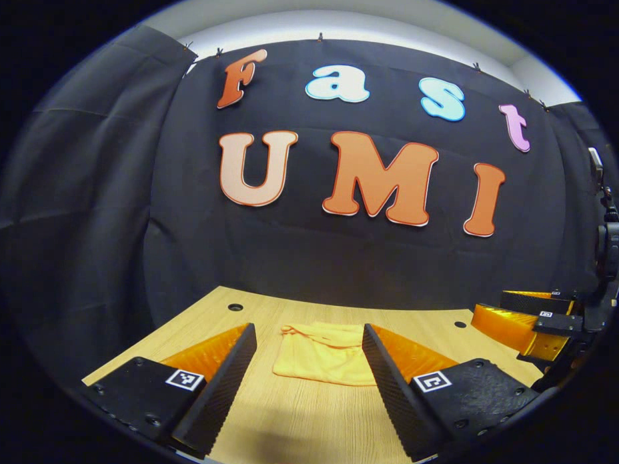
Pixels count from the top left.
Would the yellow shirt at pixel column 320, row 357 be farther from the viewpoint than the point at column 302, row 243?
No.
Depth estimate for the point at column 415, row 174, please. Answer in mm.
Roughly 656 millimeters.
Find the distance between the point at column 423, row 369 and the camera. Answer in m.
Roughly 0.079 meters.
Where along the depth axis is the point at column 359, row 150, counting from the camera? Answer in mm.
Roughly 675 millimeters.
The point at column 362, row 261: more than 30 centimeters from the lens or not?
Yes.
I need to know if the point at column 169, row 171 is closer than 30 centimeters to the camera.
No.
